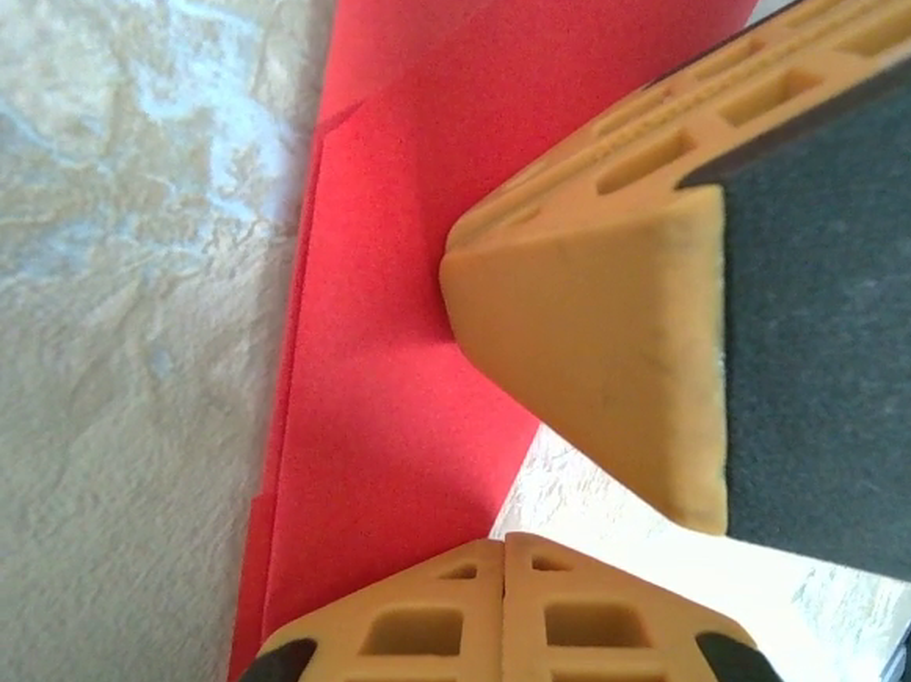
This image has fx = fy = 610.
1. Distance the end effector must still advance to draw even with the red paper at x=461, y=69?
0.011 m.
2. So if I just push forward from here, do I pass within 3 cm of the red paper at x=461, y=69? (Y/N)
N.
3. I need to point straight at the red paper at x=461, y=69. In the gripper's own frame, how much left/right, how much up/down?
0.005 m left, 0.069 m up.
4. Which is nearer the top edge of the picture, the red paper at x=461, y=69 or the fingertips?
The red paper at x=461, y=69.
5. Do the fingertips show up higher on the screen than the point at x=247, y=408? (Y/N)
N.
